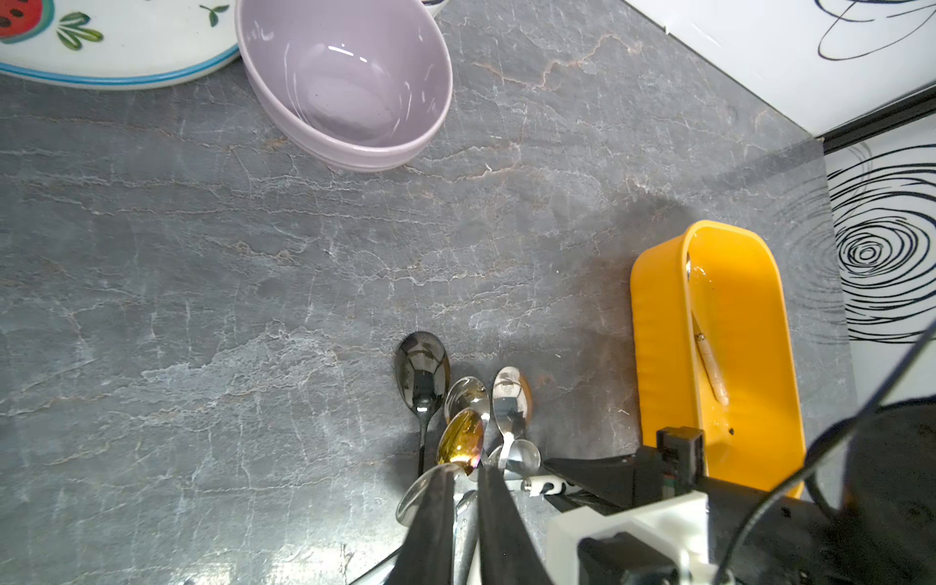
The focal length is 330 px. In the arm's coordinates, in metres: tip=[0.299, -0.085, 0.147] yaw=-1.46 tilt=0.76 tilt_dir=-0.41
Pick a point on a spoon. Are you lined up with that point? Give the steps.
Spoon: pixel (424, 372)
Spot straight below the gripper: (374, 411)
Offset right in the picture: about 0.032 m
Offset up in the picture: about 0.024 m
Picture right, in the arm's axes = (cos(yaw), sin(yaw)) = (cos(-1.46), sin(-1.46)) = (0.111, -0.994)
Picture up, in the arm's axes = (-sin(yaw), cos(yaw)) = (0.994, 0.111)
Move = offset right * picture right + offset up * picture up = 0.032 * (0.111, -0.994) + 0.024 * (0.994, 0.111) = (0.027, -0.029) m
Goal = tip + move = (0.299, -0.085) + (0.027, -0.029) = (0.326, -0.114) m
Distance to move = sqrt(0.027^2 + (-0.029)^2) = 0.040 m
Lined up (within 0.02 m)? 0.040 >= 0.02, so no
